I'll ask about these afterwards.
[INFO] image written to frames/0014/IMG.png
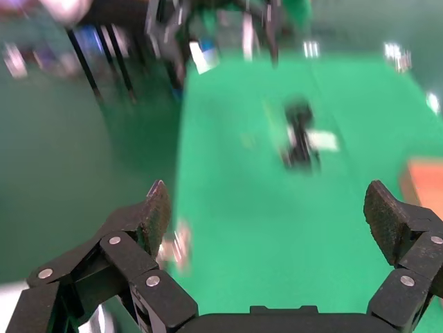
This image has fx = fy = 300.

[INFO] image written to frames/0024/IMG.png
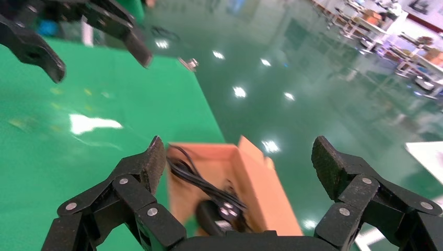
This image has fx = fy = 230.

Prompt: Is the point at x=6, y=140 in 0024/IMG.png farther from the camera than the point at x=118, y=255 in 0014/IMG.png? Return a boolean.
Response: true

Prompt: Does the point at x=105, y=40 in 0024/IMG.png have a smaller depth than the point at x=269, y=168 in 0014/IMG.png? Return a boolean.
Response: false

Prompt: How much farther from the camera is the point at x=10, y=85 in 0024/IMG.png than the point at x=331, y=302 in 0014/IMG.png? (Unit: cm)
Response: 11.8cm

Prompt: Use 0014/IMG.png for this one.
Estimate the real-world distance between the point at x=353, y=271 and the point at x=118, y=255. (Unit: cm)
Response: approximately 42.8cm

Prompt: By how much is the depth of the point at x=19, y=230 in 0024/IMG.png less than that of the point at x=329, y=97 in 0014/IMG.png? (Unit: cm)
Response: 36.6cm

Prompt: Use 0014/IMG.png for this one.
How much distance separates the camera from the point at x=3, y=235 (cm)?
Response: approximately 133.9cm

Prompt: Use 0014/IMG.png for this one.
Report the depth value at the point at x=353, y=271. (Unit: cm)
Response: approximately 43.5cm

